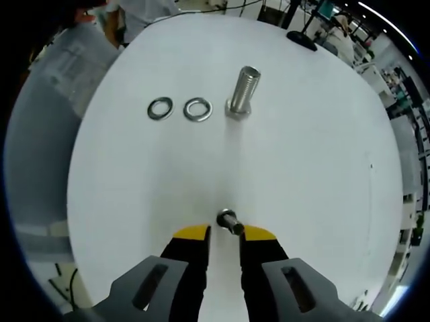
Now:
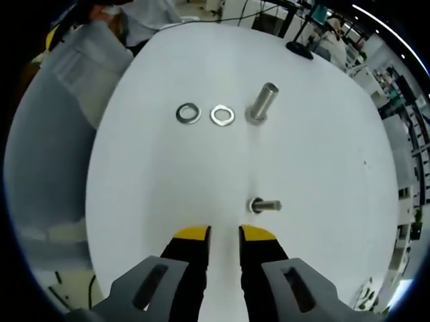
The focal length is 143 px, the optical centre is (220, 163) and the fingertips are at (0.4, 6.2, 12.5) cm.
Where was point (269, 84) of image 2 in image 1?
[248, 68]
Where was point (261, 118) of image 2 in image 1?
[242, 111]
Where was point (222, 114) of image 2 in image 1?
[198, 108]
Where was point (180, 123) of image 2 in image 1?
[151, 119]
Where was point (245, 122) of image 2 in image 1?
[225, 116]
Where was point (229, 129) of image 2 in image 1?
[205, 125]
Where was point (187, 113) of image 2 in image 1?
[159, 108]
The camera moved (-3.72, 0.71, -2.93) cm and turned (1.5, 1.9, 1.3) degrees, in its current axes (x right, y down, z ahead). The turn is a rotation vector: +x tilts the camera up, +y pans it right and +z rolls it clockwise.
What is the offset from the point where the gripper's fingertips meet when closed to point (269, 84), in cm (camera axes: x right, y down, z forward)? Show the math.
Match in image 1: (248, 68)
Lens distortion: too large to triangulate
Depth ~ 14.2 cm
Right of the camera ~ 5.8 cm
Down from the camera ~ -9.3 cm
Offset = (right, down, depth) - fingertips = (5.8, -9.3, 14.2) - (0.4, 6.2, 12.5) = (5.4, -15.5, 1.7) cm
Between the fingers? no
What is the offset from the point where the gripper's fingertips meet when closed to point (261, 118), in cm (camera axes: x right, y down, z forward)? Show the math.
Match in image 1: (242, 111)
Lens distortion: small
Without the rotation = (242, 111) rotated by (-1.5, -1.9, -1.3) degrees = (236, 115)
Disparity in x = 236 - 261 = -25 px
Pixels from centre = 236 - 220 = 16 px
Depth = (focal length * move right - pixels from centre * move ahead) / disparity = (143 * (-3.72) - 16 * (-2.93)) / (-25) = (-531.96 - (-46.88)) / (-25) = -485.08 / (-25) = 19.4 cm
Right of the camera ~ 5.9 cm
Down from the camera ~ -6.6 cm
Offset = (right, down, depth) - fingertips = (5.9, -6.6, 19.4) - (0.4, 6.2, 12.5) = (5.5, -12.8, 6.9) cm
Between the fingers? no
